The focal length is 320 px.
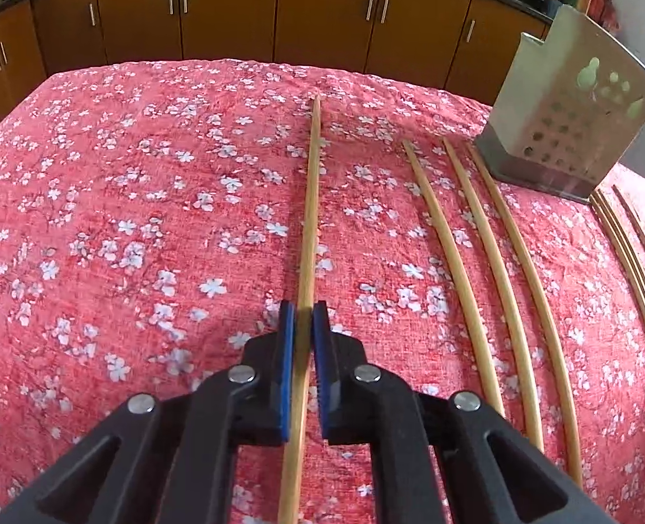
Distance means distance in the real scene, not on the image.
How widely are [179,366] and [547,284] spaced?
0.204m

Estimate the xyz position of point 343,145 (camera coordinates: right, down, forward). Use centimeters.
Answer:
(1.5, -7.8, 20.8)

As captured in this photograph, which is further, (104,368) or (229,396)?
(104,368)

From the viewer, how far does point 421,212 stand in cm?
18.2

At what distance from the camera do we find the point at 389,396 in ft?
0.228

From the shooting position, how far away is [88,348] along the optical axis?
10.7 cm

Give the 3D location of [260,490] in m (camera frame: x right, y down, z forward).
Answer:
(-0.020, 0.082, 0.093)

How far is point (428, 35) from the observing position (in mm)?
1028

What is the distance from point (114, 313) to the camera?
0.119 meters

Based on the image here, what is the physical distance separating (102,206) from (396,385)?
170 mm

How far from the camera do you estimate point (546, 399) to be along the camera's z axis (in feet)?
0.408

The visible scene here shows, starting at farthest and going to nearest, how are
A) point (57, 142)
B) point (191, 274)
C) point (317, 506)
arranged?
point (57, 142) > point (191, 274) > point (317, 506)

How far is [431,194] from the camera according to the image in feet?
0.611

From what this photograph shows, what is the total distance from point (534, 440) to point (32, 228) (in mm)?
284

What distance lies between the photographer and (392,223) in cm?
17.3

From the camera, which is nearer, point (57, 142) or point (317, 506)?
point (317, 506)

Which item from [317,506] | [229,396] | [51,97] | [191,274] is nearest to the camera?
[229,396]

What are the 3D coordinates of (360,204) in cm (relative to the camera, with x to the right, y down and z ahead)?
(2.2, -3.2, 17.8)

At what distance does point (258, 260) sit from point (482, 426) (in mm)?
116

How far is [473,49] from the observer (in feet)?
3.492

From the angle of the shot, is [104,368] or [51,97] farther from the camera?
[51,97]

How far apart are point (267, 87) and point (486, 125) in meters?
0.188

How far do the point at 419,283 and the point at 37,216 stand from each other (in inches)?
8.68
